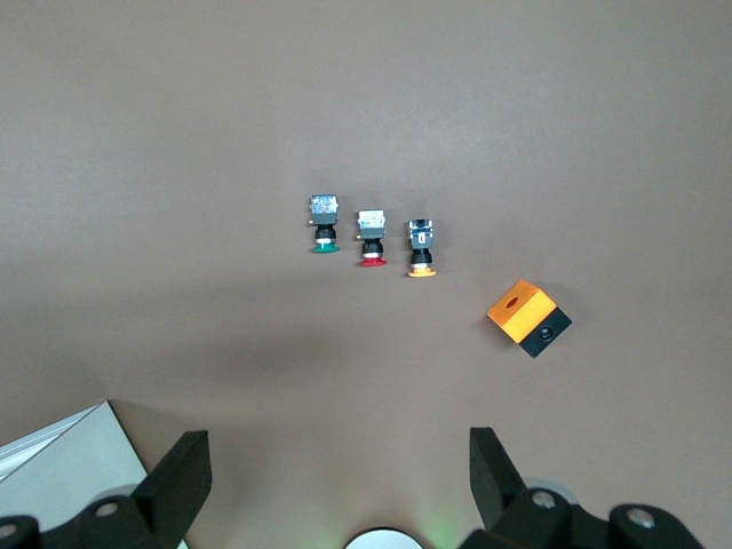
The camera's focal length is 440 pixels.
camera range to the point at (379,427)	68.3 centimetres
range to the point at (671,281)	64.6 centimetres
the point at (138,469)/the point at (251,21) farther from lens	the point at (138,469)
